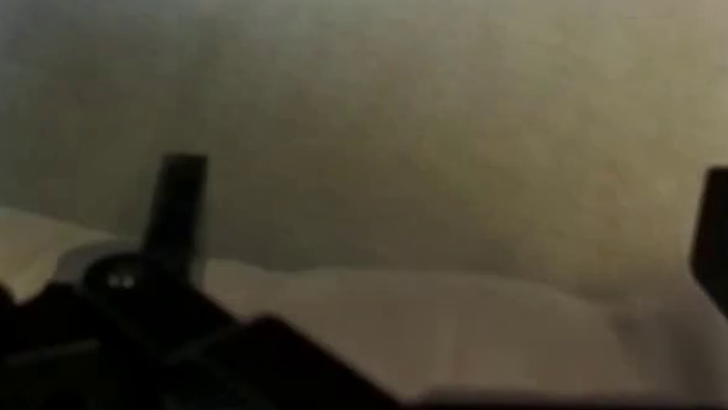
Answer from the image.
Give the depth of the spot at pixel [9, 84] relative to the camera. -> 286mm
If you measured straight from the spot at pixel [130, 48] to the spot at pixel [179, 354] with a ruler, what would you get? -> 207mm
In this picture, how far from the camera is the spot at pixel [164, 14]? -> 287mm
Let me know the depth of the spot at pixel [179, 354]. -> 96mm
Which is at a greater distance from the camera, the spot at pixel [721, 288] or the spot at pixel [20, 74]? -> the spot at pixel [20, 74]
Could you estimate how far the spot at pixel [533, 163] is from the camera? -> 274mm
Can you tell how far the spot at pixel [130, 48] is from the camera? -> 285mm
